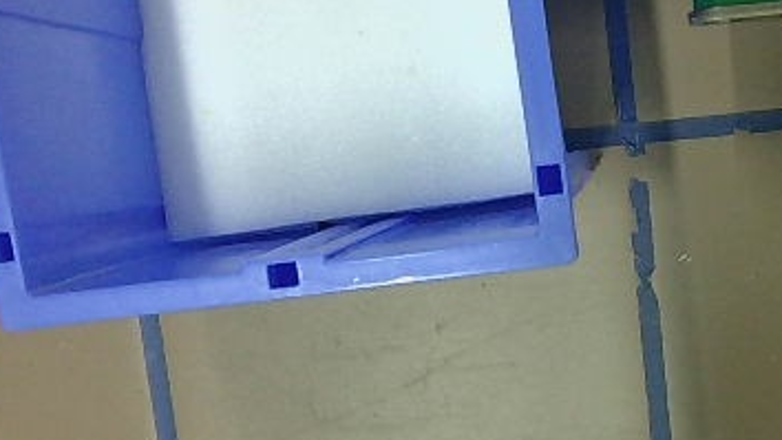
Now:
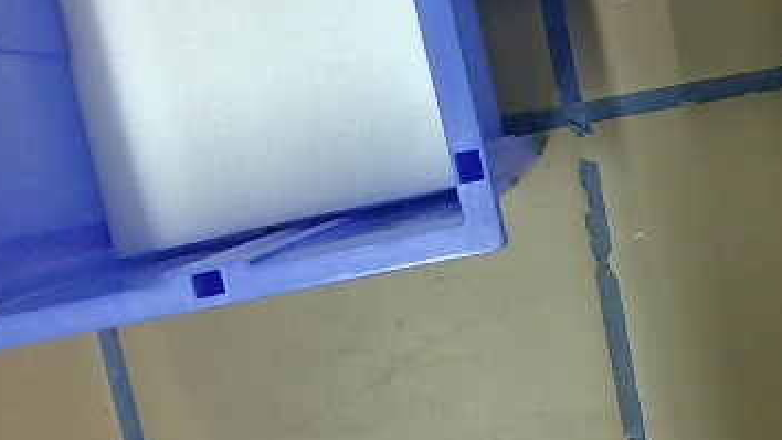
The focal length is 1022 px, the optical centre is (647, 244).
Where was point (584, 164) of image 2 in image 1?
[635, 184]
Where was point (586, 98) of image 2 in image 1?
[641, 119]
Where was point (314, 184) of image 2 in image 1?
[372, 183]
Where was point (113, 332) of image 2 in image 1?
[156, 317]
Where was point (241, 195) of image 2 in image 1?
[299, 189]
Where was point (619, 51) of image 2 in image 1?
[678, 77]
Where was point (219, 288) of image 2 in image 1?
[293, 280]
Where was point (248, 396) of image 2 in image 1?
[283, 387]
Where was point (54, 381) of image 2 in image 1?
[90, 358]
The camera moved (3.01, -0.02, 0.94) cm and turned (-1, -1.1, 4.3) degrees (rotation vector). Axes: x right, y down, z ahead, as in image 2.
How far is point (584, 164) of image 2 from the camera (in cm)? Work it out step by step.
Match in image 1: (635, 184)
Lens distortion: small
Without the rotation = (635, 184) rotated by (1, 1.1, -4.3) degrees = (649, 166)
Parallax in x = 649 - 584 = 65 px
Pixels from centre = 649 - 647 = 2 px
Depth = (focal length * move right - pixels from centre * move ahead) / parallax = (1022 * 3.01 - 2 * 0.94) / 65 = (3076.22 - 1.88) / 65 = 3074.34 / 65 = 47.3 cm
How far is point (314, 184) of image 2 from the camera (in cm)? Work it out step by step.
Match in image 1: (372, 183)
Lens distortion: small
Without the rotation = (372, 183) rotated by (1, 1.1, -4.3) degrees = (388, 185)
Parallax in x = 388 - 314 = 74 px
Pixels from centre = 388 - 647 = -259 px
Depth = (focal length * move right - pixels from centre * move ahead) / parallax = (1022 * 3.01 - (-259) * 0.94) / 74 = (3076.22 - (-243.46)) / 74 = 3319.68 / 74 = 44.9 cm
